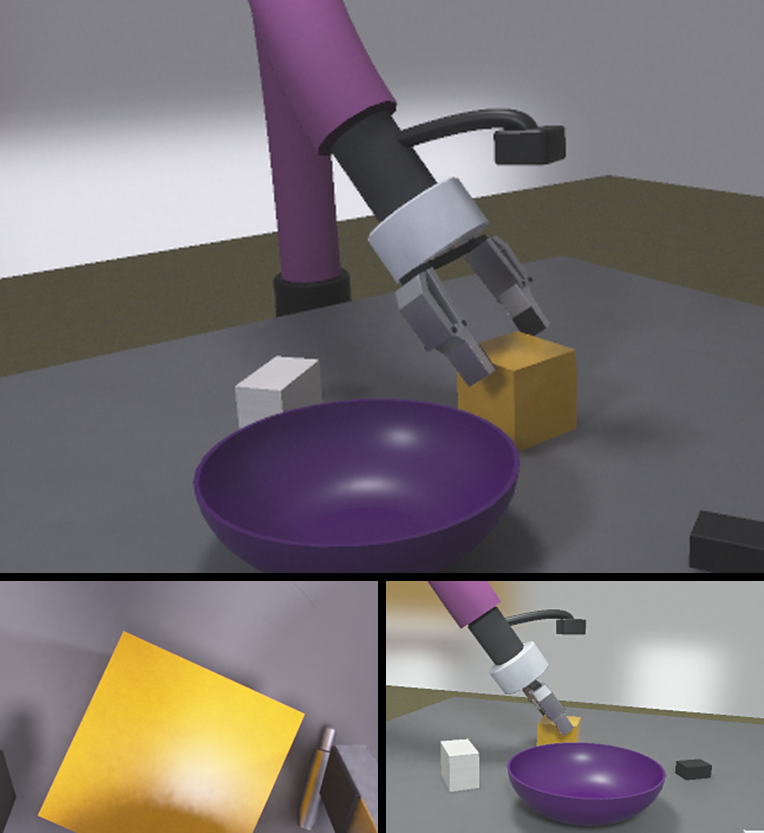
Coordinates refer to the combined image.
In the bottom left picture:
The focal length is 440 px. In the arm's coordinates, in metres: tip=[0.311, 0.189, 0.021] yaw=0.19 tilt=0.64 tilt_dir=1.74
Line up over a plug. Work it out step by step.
Plug: at (313, 781)
Going straight down, the gripper lands at: (166, 757)
Error right in the image ~ 0.063 m
Error up in the image ~ -0.010 m
Image right, in the arm's axes = (cos(yaw), sin(yaw)) = (cos(0.19), sin(0.19)) = (0.982, 0.189)
Image up, in the arm's axes = (-sin(yaw), cos(yaw)) = (-0.189, 0.982)
Move = error right * image right + error up * image up = 0.063 * (0.982, 0.189) + (-0.010) * (-0.189, 0.982) = (0.064, 0.002) m
New position = tip + move = (0.311, 0.189) + (0.064, 0.002) = (0.375, 0.191) m
Distance to move = sqrt(0.064**2 + 0.002**2) = 0.064 m
Lined up already (within 0.02 m)? 0.064 >= 0.02, so no
